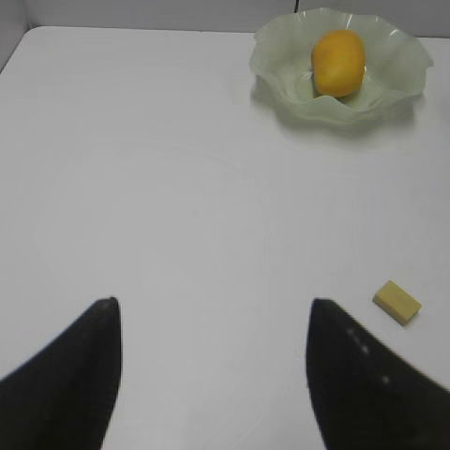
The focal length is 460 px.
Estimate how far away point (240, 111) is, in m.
0.57
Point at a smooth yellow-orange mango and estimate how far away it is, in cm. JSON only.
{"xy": [338, 61], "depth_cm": 54.8}
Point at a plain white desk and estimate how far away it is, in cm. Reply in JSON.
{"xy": [138, 187], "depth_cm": 48.1}
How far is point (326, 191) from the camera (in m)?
0.48
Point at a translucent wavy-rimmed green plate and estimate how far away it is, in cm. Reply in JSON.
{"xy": [277, 65], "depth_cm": 59.5}
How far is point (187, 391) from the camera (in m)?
0.34
